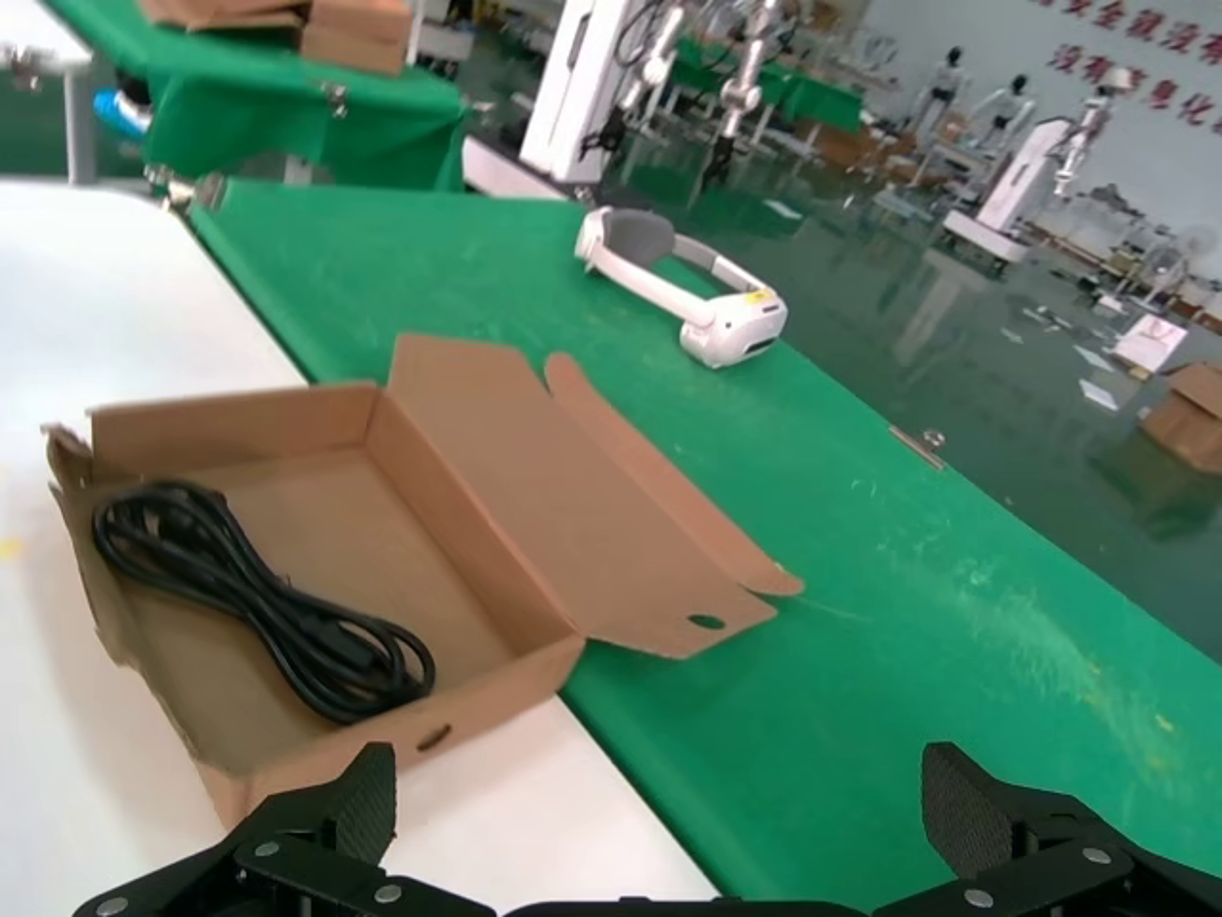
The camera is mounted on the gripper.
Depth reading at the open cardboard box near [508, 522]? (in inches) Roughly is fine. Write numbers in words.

Eighteen inches

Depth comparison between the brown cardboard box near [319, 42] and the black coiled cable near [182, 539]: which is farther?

The brown cardboard box

